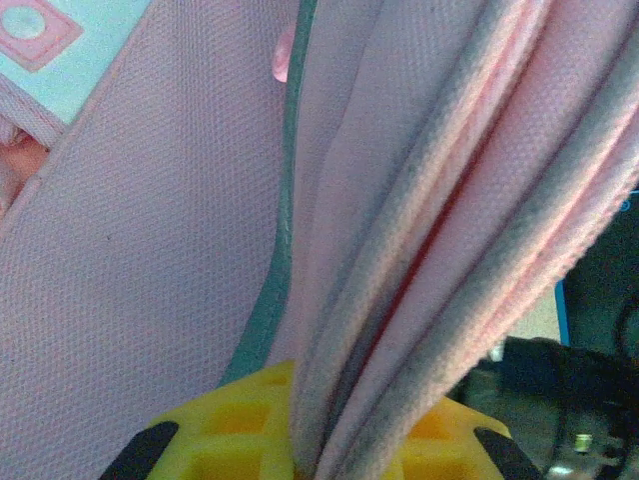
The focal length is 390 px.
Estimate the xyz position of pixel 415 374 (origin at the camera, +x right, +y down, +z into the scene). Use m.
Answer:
(0.013, 0.018, 0.052)

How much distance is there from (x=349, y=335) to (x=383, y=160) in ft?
0.087

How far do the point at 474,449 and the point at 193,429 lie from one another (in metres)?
0.043

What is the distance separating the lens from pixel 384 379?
55mm

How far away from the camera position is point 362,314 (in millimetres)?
57

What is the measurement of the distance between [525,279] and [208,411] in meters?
0.055

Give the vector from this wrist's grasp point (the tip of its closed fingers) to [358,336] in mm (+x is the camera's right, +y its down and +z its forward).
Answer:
(5, -20, -35)

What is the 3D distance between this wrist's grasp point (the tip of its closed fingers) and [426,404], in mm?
45

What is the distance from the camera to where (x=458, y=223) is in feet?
0.177

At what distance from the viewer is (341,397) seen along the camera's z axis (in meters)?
0.061

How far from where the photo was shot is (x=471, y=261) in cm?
5.3

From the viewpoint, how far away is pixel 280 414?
0.220 ft

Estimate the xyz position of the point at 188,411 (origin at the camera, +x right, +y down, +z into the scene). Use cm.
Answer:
(-2.3, 3.0, 6.6)

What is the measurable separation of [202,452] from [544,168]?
0.204 feet

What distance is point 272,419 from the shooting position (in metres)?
0.066

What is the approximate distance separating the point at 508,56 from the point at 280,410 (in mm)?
66

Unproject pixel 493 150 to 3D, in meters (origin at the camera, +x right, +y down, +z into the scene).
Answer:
(0.024, -0.012, 0.053)

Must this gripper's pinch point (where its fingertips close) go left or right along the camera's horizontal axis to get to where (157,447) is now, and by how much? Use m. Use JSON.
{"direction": "left", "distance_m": 0.025}

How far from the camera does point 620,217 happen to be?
0.596 metres

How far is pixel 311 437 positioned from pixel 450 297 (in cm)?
3.2

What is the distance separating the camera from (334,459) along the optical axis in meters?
0.055
